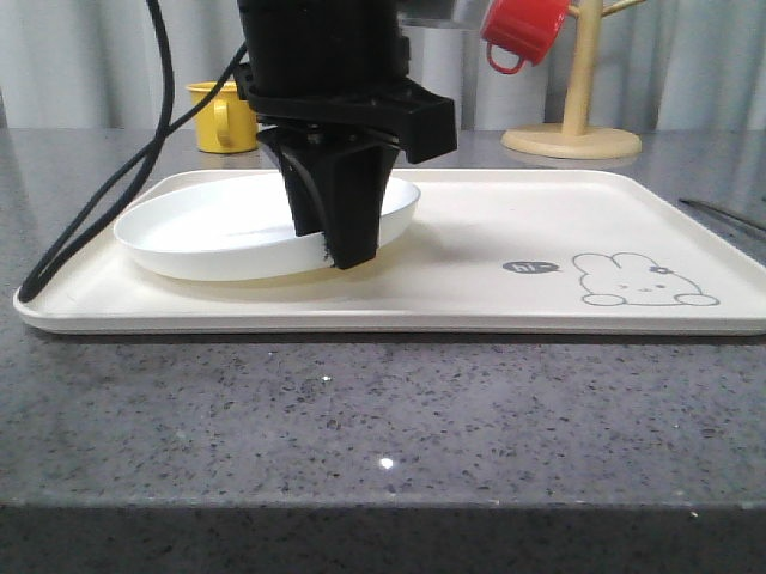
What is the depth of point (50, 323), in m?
0.263
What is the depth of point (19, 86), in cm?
75.5
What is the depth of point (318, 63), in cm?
23.1
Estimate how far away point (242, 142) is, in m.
0.634
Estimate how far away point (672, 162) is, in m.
0.785
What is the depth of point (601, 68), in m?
0.744
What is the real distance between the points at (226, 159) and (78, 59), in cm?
28.9
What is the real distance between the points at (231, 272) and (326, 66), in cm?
11.0
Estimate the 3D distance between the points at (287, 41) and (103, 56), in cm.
69.6
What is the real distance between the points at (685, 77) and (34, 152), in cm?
85.2
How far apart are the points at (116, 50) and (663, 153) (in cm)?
75.0
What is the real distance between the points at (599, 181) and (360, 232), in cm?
29.0
